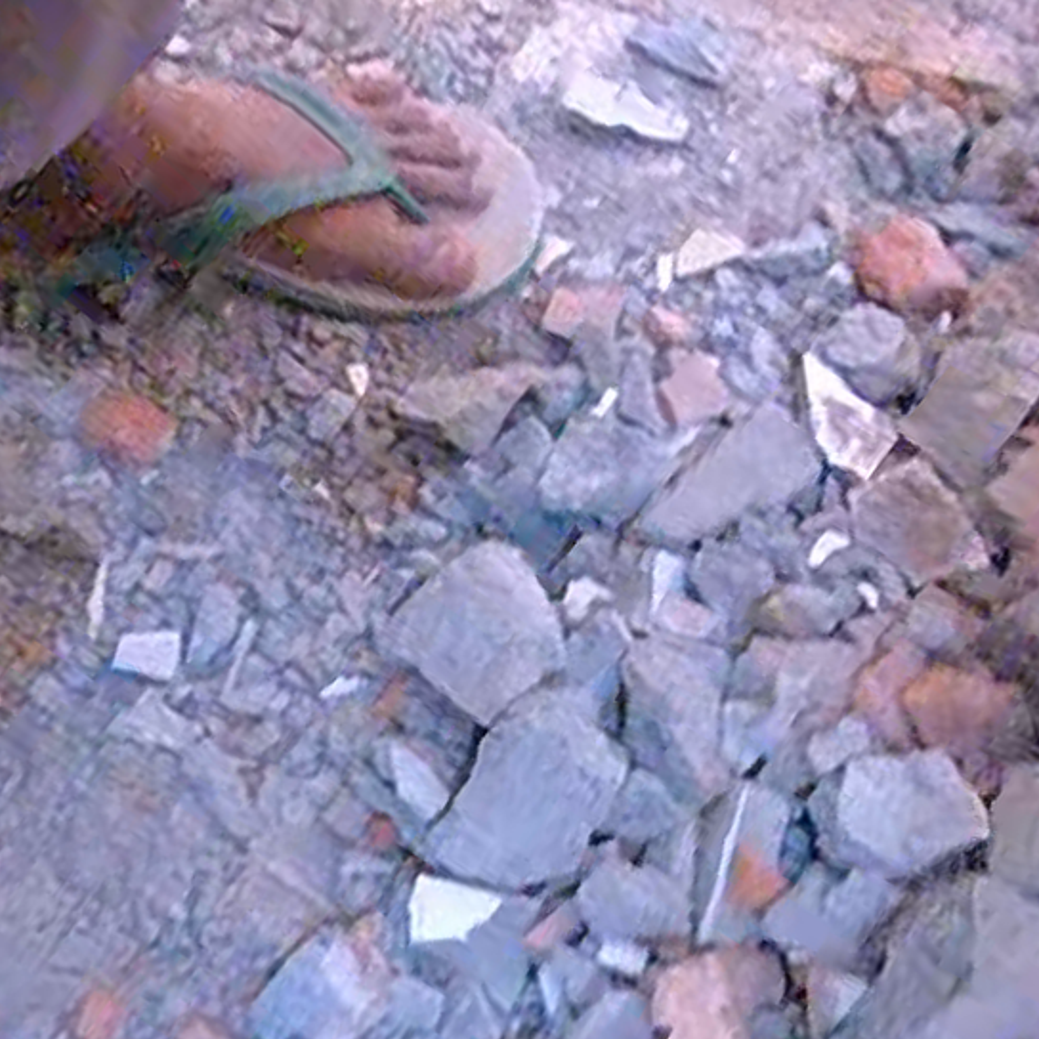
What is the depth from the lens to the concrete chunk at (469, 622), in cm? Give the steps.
Opposite edges: (389, 657), (519, 550)
True size across the view ~ 6.6 cm
Apparent size = sqrt((519 - 389)**2 + (657 - 550)**2) = 168 px
Focal length ~ 1180 px
Distance from the camera = focal length * true size / apparent size = 1180 * 6.6 / 168 = 46.4 cm
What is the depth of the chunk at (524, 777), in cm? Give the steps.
Opposite edges: (589, 695), (478, 884)
True size across the view ~ 8.1 cm
Apparent size = sqrt((589 - 478)**2 + (884 - 695)**2) = 219 px
Distance from the camera = focal length * true size / apparent size = 1180 * 8.1 / 219 = 43.6 cm
